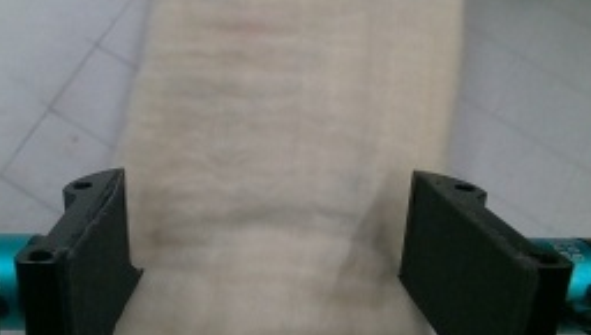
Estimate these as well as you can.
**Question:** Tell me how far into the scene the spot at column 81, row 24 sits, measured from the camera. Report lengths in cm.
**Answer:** 12.0

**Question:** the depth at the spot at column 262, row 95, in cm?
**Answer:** 10.1

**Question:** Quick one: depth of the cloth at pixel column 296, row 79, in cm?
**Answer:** 10.5

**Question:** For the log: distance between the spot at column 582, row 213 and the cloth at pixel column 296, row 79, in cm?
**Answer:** 8.5

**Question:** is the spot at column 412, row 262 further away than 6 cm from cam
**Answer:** yes

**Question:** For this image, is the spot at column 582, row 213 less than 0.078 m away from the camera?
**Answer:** no

